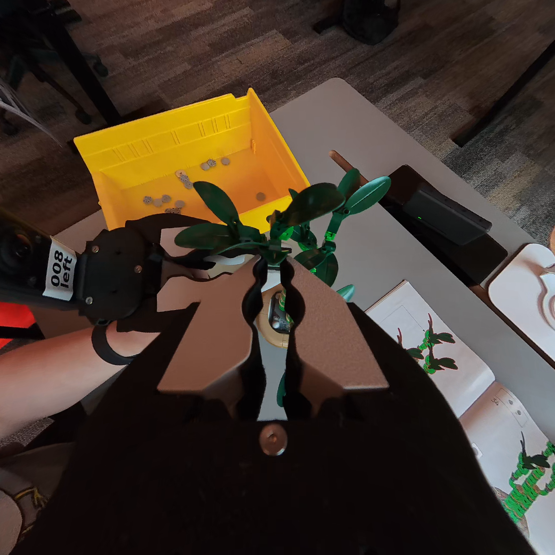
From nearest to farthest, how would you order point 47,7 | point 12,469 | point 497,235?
point 12,469, point 497,235, point 47,7

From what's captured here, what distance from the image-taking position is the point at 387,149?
486 millimetres

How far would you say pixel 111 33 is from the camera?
5.211ft

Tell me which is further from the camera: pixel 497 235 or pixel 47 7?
pixel 47 7

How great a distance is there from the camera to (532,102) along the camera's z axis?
5.171 feet

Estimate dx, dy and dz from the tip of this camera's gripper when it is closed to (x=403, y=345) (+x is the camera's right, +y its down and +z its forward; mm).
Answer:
(202, 121, 216)

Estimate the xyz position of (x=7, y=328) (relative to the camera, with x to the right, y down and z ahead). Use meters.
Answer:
(-0.625, 0.118, 0.538)

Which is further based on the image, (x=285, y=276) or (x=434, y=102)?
(x=434, y=102)

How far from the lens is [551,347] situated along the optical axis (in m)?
0.38

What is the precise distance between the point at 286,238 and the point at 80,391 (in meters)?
0.33

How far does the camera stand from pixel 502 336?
1.246 ft

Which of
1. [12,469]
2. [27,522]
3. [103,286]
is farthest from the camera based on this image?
[12,469]

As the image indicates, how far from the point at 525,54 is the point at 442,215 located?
2.56m

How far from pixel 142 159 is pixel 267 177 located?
218 mm

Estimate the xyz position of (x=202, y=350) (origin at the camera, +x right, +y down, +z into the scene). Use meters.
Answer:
(-0.024, 0.024, 0.075)

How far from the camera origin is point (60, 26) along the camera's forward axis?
0.92m

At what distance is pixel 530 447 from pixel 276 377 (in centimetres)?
37.6

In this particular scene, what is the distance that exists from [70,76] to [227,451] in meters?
2.28

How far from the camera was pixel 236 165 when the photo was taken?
0.46 m

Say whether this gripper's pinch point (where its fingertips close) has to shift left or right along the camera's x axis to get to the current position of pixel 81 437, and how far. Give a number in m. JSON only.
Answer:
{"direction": "left", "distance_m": 0.044}

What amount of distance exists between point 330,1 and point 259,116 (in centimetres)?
239.5

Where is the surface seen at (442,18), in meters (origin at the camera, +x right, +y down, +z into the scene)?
(1.278, -2.005, 1.805)

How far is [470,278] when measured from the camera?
410 millimetres

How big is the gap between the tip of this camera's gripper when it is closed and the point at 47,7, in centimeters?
149.6

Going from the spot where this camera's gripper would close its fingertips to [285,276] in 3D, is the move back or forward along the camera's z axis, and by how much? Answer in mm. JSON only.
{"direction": "back", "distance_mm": 28}

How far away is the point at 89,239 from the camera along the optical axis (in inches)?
15.73

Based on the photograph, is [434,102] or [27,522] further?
[434,102]
